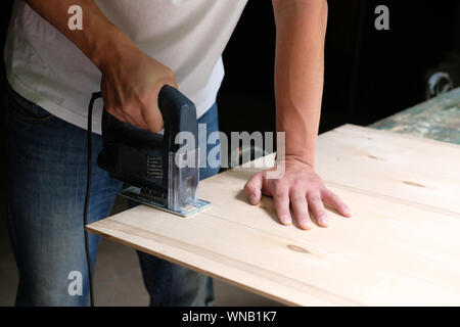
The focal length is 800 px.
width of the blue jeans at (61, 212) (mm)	459
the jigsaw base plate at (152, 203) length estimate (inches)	5.9
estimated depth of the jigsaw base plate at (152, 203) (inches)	52.4
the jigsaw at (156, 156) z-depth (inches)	51.0
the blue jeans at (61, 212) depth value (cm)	153.0
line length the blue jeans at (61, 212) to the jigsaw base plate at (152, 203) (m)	0.278
